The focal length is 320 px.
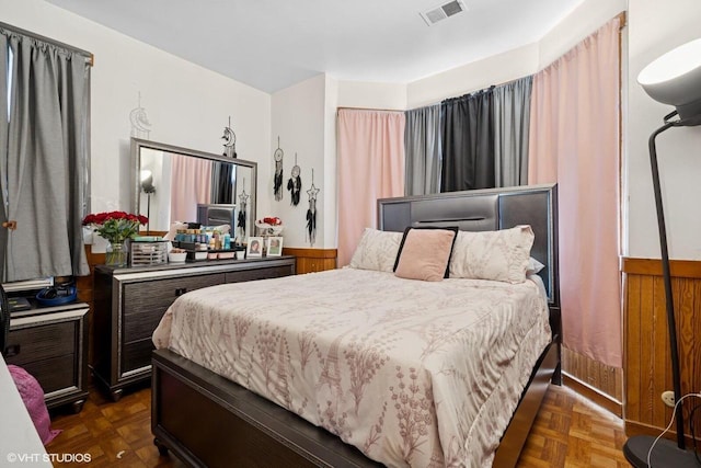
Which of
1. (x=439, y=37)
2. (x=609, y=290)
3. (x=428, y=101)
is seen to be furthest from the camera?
(x=428, y=101)

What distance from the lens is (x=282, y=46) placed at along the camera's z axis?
287 centimetres

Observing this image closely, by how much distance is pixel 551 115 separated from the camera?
249cm

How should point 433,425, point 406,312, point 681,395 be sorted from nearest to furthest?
point 433,425 < point 406,312 < point 681,395

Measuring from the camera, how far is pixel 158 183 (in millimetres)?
2756

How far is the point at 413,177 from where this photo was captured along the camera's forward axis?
337 cm

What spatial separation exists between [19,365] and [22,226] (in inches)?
33.9

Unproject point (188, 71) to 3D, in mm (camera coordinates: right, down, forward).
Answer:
(-1538, -1544, 3078)

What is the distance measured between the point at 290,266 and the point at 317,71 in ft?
6.66

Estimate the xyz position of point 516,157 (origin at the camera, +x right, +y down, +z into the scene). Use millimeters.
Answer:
(1398, -646, 2723)

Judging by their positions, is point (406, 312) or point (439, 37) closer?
point (406, 312)

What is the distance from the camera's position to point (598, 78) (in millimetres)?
2105

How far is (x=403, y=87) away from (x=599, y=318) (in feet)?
9.12

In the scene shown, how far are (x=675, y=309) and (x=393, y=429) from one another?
5.54 feet

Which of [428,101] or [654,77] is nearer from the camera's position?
[654,77]

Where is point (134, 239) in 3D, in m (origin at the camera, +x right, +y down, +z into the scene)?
(-1.56, 0.04, 2.33)

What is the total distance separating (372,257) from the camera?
264cm

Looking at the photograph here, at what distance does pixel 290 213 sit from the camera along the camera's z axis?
3.63 metres

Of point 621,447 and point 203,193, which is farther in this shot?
point 203,193

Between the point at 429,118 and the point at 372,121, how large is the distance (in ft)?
1.96

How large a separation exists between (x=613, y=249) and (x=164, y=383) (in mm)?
2627

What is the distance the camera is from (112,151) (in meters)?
2.57

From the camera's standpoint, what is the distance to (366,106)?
3.51 m
